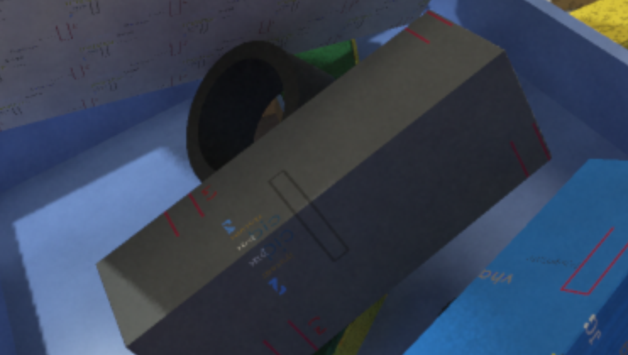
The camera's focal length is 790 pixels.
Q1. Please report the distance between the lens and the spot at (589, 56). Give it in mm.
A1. approx. 458 millimetres

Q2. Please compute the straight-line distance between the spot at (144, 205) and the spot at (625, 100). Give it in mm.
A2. approx. 342 millimetres

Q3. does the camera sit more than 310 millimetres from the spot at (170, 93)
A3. yep

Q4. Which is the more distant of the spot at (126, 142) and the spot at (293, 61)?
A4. the spot at (126, 142)

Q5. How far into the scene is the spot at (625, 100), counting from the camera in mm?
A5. approx. 443 millimetres

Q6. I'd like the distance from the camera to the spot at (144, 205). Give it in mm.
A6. approx. 594 millimetres

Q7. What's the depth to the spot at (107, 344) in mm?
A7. approx. 503 millimetres

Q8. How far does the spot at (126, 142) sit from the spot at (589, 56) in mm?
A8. approx. 372 millimetres

